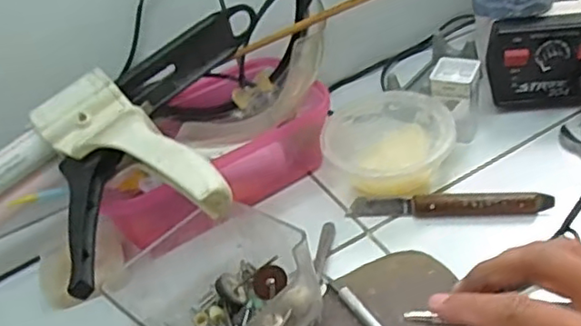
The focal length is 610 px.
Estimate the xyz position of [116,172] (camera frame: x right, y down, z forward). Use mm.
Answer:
(-118, 7, 445)

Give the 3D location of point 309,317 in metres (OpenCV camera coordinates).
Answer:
(0.013, 0.096, 0.377)

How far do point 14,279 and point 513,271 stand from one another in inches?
14.94

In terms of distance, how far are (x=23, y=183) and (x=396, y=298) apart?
25.9cm

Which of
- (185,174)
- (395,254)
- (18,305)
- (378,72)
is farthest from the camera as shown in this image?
(378,72)

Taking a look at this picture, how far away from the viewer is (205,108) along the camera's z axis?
20.68 inches

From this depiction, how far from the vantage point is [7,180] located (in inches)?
16.87

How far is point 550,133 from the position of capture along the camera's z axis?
484 mm

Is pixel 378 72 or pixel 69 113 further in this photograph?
pixel 378 72

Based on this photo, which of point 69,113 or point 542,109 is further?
point 542,109

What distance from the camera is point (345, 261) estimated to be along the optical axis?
430 mm

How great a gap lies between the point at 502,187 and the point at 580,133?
0.08 meters

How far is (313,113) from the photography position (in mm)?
488

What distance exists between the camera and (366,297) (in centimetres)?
40.4

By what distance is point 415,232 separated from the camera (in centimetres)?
43.6

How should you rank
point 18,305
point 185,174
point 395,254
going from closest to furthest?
point 185,174, point 395,254, point 18,305

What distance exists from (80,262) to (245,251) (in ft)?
0.34

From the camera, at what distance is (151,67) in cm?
46.1

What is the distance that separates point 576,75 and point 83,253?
39.0cm

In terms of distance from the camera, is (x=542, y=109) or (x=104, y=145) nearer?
(x=104, y=145)

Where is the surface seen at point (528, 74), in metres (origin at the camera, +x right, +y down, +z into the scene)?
(0.199, -0.075, 0.490)

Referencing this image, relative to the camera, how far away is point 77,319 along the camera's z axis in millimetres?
471

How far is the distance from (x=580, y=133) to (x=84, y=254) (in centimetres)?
37.9
